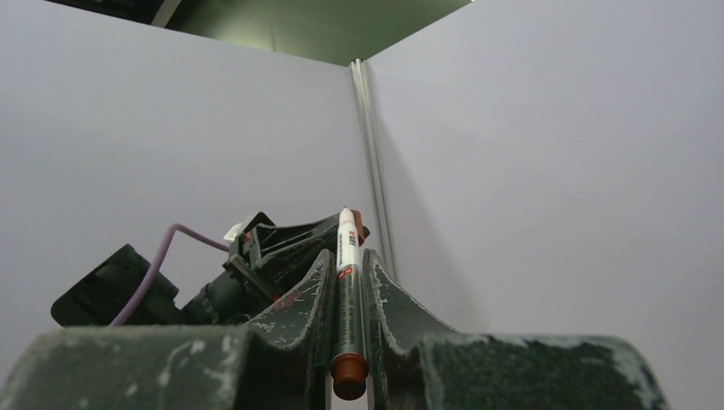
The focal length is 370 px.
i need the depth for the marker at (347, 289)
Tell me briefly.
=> Around 12.5 centimetres.
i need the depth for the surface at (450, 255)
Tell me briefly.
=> Around 87.3 centimetres.
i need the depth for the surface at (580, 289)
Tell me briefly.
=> Around 67.2 centimetres.
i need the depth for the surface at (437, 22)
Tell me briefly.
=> Around 85.8 centimetres.
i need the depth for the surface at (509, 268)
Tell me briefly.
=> Around 77.0 centimetres.
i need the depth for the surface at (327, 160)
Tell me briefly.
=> Around 92.1 centimetres.
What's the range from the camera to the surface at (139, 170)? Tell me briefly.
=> Maybe 63.7 centimetres.
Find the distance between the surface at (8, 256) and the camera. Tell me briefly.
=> Its depth is about 50.2 centimetres.
